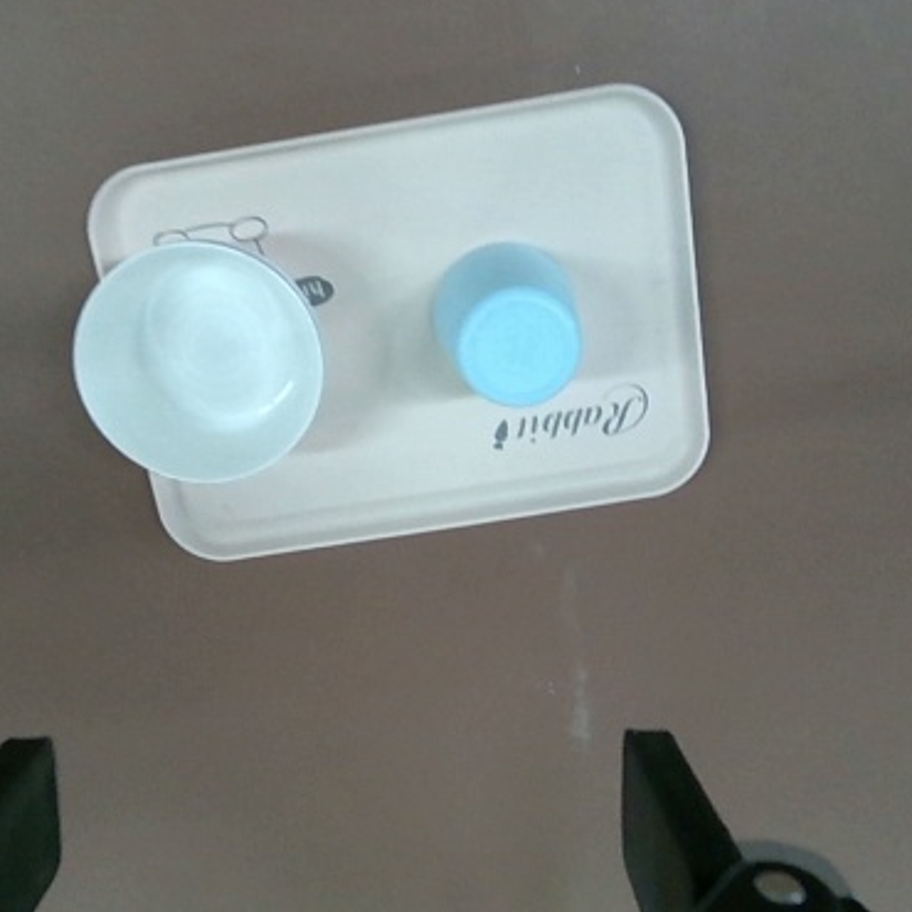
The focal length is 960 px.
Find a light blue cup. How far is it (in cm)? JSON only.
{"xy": [508, 331], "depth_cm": 42.6}
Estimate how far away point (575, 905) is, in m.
0.613
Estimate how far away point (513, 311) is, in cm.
42.4
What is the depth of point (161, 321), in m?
0.492
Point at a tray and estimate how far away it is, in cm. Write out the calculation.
Pixel: (366, 213)
Opposite edges: (376, 127), (443, 528)
Span in pixels = sqrt((443 - 376)**2 + (528 - 127)**2) = 407 px
Actual span ~ 22.1 cm
Depth = focal length * actual span / span in pixels = 960 * 22.1 / 407 = 52.1 cm
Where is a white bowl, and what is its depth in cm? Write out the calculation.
Pixel: (195, 341)
Opposite edges: (75, 362), (321, 362)
Span in pixels = 321 - 75 = 246 px
Actual span ~ 11.8 cm
Depth = focal length * actual span / span in pixels = 960 * 11.8 / 246 = 46.0 cm
